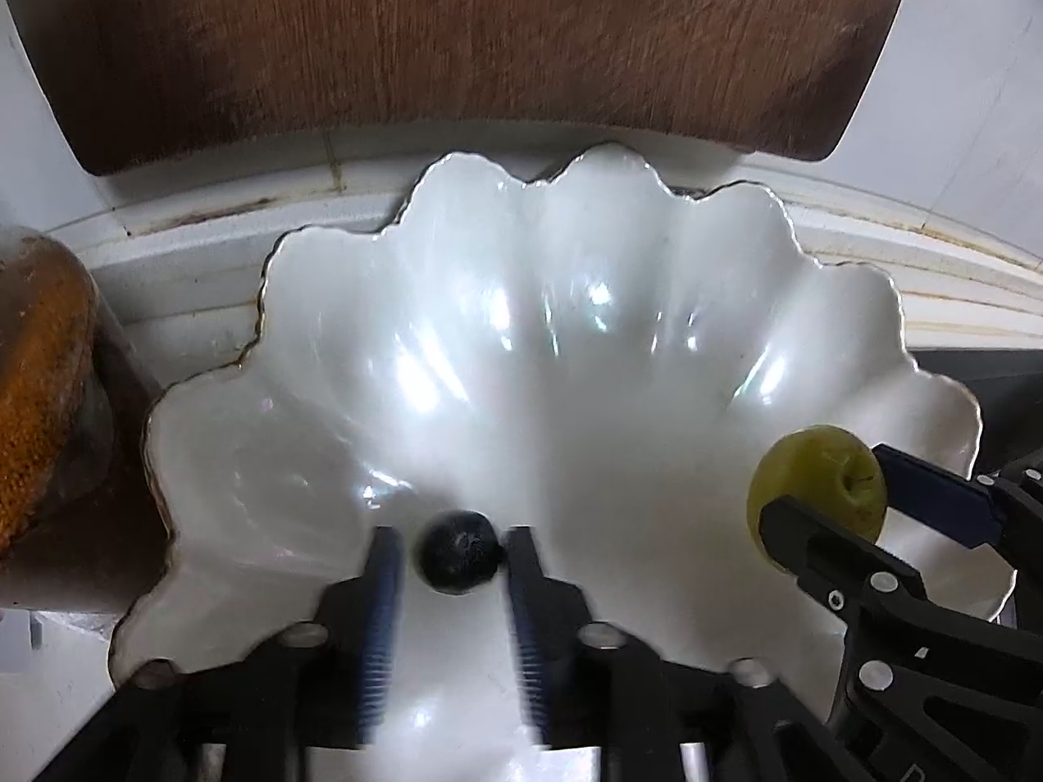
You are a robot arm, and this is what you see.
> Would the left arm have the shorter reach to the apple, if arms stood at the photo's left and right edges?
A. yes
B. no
B
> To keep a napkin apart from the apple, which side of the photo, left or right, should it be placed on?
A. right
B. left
B
